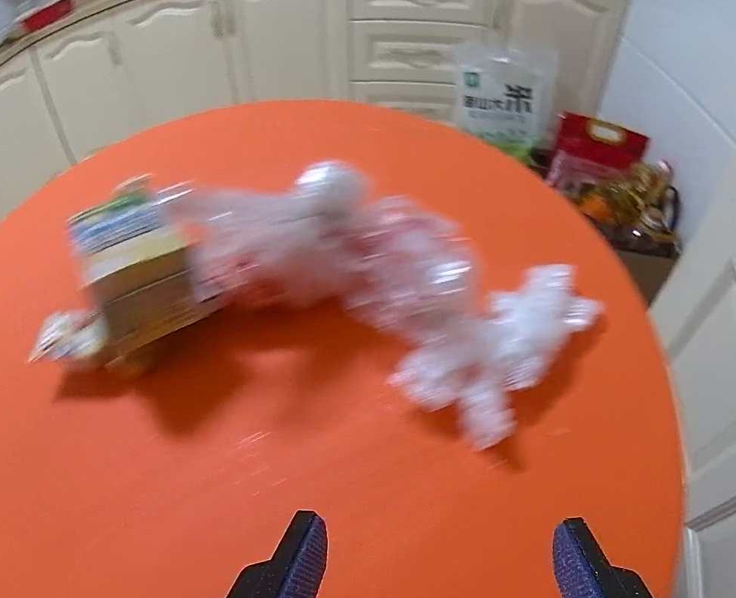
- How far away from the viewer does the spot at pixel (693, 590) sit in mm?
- Maybe 483 mm.
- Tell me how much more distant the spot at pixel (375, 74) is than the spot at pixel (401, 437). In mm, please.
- About 1229 mm further away.
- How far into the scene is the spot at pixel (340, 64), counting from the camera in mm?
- Its depth is about 1413 mm.
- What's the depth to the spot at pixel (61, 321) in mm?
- 232 mm.
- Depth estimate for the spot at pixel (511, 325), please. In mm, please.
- Roughly 216 mm from the viewpoint.
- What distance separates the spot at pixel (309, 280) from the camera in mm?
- 224 mm from the camera.
